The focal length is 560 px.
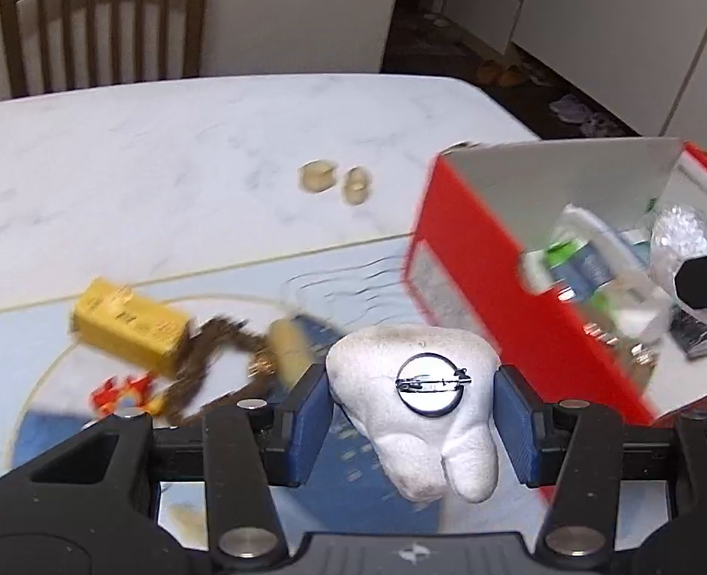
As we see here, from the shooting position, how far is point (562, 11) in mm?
2207

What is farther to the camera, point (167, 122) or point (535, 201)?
point (167, 122)

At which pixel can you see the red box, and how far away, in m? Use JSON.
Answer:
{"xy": [479, 269], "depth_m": 0.319}

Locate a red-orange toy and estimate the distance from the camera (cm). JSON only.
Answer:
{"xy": [124, 393], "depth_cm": 29.5}

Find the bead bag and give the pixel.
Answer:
[680,236]

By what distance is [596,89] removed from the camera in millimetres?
2175

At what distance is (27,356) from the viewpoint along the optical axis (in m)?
0.314

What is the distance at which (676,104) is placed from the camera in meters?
1.827

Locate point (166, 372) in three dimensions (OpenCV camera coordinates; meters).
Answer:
(-0.111, 0.051, 0.316)

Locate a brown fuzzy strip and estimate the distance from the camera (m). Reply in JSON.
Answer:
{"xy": [210, 352], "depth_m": 0.342}

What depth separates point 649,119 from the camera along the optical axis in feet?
6.430

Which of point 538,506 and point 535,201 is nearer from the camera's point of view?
point 538,506

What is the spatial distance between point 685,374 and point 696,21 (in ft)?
6.294

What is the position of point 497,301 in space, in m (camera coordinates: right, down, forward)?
(0.081, 0.008, 0.308)

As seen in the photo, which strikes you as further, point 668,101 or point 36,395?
point 668,101

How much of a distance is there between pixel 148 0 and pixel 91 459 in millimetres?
1203

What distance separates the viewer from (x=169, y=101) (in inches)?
21.52

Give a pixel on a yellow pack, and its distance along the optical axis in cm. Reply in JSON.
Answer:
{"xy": [128, 322], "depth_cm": 31.0}

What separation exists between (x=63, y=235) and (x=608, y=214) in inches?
18.30

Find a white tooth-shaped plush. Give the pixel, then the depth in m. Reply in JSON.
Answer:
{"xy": [419, 404], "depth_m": 0.135}

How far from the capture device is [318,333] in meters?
0.369

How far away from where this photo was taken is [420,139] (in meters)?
0.567

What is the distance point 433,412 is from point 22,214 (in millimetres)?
403
